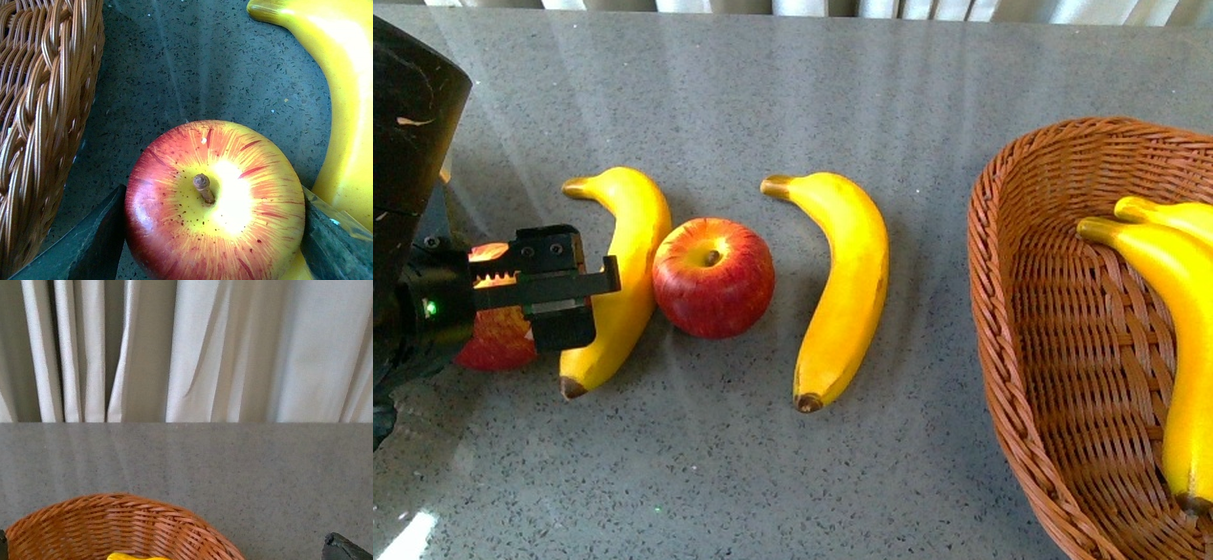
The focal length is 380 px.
Input: Is the gap between the fingertips and the basket at column 48, row 539 smaller than 0.1 m? True or false?
Output: False.
